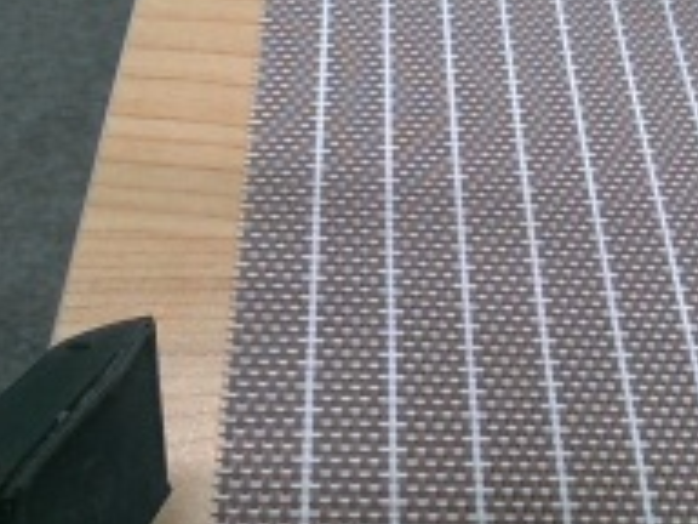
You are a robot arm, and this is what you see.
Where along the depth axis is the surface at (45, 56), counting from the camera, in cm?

105.9 centimeters

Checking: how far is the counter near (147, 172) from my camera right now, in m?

0.143 meters

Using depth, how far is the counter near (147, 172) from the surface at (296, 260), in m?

0.032 meters

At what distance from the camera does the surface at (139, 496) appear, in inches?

3.3 inches

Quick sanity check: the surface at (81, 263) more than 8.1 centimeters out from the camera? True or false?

true

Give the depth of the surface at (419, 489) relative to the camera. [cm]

11.3 centimeters

